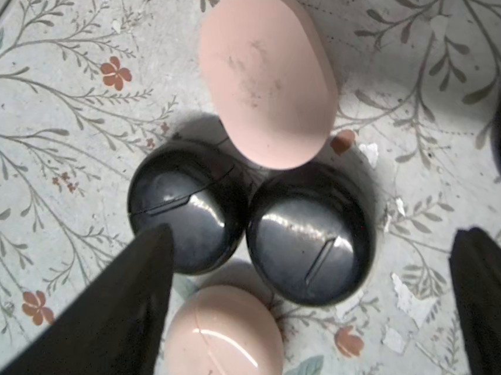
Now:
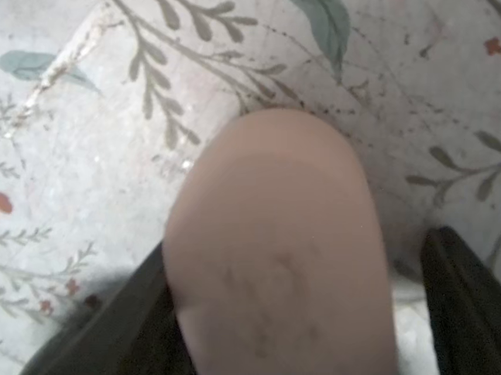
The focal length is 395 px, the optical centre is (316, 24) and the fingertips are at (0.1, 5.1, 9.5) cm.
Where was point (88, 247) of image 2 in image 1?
[173, 100]
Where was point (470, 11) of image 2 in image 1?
out of view
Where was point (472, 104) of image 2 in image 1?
out of view
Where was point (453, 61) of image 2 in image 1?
out of view
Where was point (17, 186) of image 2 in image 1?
[134, 63]
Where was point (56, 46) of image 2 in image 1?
out of view
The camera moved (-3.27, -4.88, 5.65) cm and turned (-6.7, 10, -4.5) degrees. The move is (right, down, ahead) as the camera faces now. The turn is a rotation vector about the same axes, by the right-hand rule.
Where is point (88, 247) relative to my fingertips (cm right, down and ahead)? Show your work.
Same point in image 1: (173, 100)
Lens distortion: small
Without the rotation = (173, 100) rotated by (6.7, -10, 4.5) degrees = (87, 42)
Shift in y = 42 − 247 = -205 px
Pixels from centre = 42 − 24 = 18 px
Depth = (focal length × move down − pixels from centre × move ahead) / shift = (395 × (-4.88) − 18 × 5.65) / (-205) = (-1927.6 − 101.7) / (-205) = -2029.3 / (-205) = 9.9 cm
Right of the camera ≈ -5.7 cm
Down from the camera ≈ 5.3 cm
From the fingertips = (right, down, depth) − fingertips = (-5.7, 5.3, 9.9) − (0.1, 5.1, 9.5) = (-5.8, 0.2, 0.4) cm
Between the fingers? no
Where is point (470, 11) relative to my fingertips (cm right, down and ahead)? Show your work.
Same point in image 1: out of view, so can't triangulate
Depth ≈ 8.6 cm
Right of the camera = (x − centre x) × depth / focal length = (470 − 316) × 8.6 / 395 = 3.4 cm
Down from the camera = (y − centre y) × depth / focal length = (11 − 24) × 8.6 / 395 = -0.3 cm
From the fingertips = (right, down, depth) − fingertips = (3.4, -0.3, 8.6) − (0.1, 5.1, 9.5) = (3.3, -5.4, -0.9) cm
Between the fingers? no
